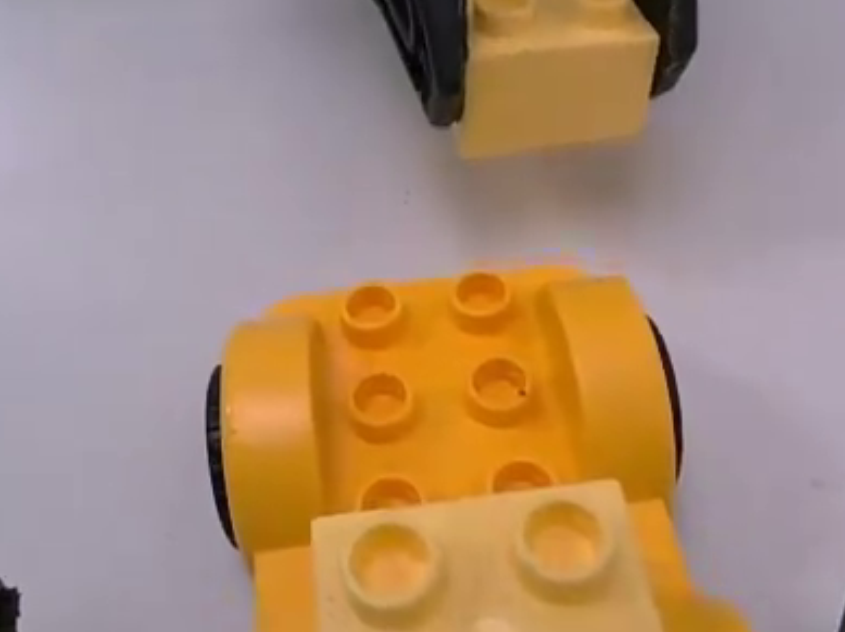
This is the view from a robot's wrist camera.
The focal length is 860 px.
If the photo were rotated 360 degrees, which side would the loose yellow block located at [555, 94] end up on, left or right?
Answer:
right
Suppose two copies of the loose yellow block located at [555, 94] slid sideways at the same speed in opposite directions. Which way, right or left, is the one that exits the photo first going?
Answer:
right
